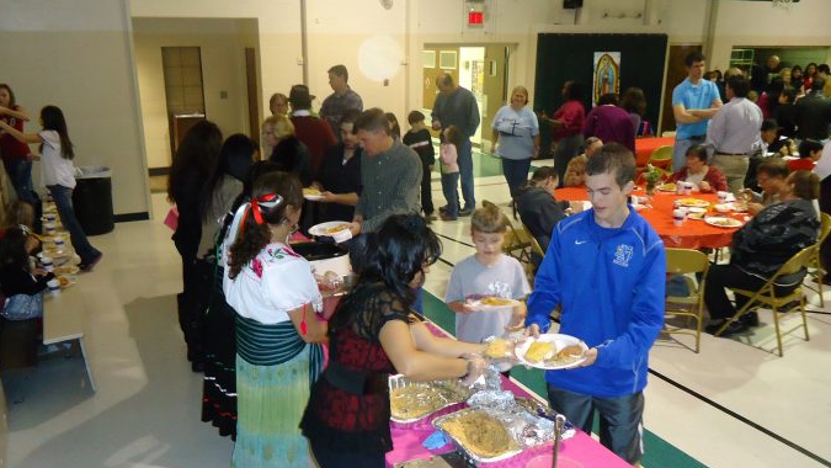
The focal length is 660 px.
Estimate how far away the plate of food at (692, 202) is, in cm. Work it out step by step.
Opposite edges: (674, 202), (709, 203)
Real size ≈ 31.9 cm
Apparent size = √((709 - 674)² + (203 - 202)²) = 35 px
Depth = focal length · real size / apparent size = 660 · 31.9 / 35 = 601.5 cm
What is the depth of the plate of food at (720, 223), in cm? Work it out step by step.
Opposite edges: (703, 220), (742, 223)
Real size ≈ 32.4 cm
Apparent size = √((742 - 703)² + (223 - 220)²) = 39 px
Depth = focal length · real size / apparent size = 660 · 32.4 / 39 = 548.3 cm
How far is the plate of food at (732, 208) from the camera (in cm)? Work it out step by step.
Opposite edges: (712, 207), (747, 208)
Real size ≈ 30.6 cm
Apparent size = √((747 - 712)² + (208 - 207)²) = 35 px
Depth = focal length · real size / apparent size = 660 · 30.6 / 35 = 577.0 cm
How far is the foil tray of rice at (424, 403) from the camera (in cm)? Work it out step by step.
Opposite edges: (388, 387), (469, 394)
Real size ≈ 34.1 cm
Apparent size = √((469 - 388)² + (394 - 387)²) = 81 px
Depth = focal length · real size / apparent size = 660 · 34.1 / 81 = 277.9 cm
